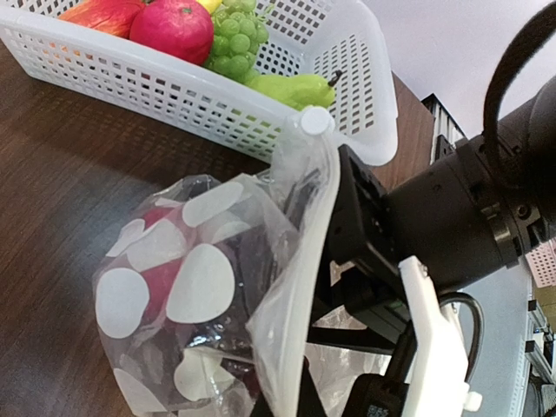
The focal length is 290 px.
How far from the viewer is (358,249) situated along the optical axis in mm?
89

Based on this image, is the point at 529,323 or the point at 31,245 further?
the point at 529,323

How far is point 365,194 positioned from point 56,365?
0.213 metres

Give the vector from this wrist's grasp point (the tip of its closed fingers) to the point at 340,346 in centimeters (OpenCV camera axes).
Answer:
(2.9, 1.8, 5.5)

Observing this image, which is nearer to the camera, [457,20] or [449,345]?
[449,345]

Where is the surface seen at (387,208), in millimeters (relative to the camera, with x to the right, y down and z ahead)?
(43, -3, 117)

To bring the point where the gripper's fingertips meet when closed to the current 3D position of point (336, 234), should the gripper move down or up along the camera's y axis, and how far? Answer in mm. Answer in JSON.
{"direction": "up", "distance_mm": 47}

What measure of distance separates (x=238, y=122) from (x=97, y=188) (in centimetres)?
11.6

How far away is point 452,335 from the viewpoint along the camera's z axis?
8.3 centimetres

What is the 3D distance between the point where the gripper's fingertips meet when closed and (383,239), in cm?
5.7

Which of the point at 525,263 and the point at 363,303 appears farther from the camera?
the point at 525,263

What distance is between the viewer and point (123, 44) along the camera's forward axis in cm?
11.8

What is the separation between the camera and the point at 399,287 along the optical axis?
10.1 centimetres

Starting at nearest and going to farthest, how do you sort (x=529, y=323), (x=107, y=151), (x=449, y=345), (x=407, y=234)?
1. (x=449, y=345)
2. (x=407, y=234)
3. (x=107, y=151)
4. (x=529, y=323)

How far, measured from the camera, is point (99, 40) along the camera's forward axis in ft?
0.366

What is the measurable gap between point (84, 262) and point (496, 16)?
0.669 metres

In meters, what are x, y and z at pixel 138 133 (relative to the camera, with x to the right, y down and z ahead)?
(-0.122, -0.069, 0.215)

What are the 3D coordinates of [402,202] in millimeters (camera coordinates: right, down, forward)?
(48, -6, 113)

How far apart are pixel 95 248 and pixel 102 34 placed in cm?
13.8

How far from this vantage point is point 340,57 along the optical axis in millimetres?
295

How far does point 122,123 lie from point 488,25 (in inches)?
23.35

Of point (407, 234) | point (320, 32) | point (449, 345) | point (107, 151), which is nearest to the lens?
point (449, 345)

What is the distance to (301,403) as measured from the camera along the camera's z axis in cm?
6.5

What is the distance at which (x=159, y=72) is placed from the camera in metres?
0.129

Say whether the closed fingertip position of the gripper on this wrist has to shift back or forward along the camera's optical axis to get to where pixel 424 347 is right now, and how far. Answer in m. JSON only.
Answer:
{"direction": "back", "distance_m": 0.019}

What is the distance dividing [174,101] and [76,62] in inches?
3.10

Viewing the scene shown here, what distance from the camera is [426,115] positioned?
49.7 cm
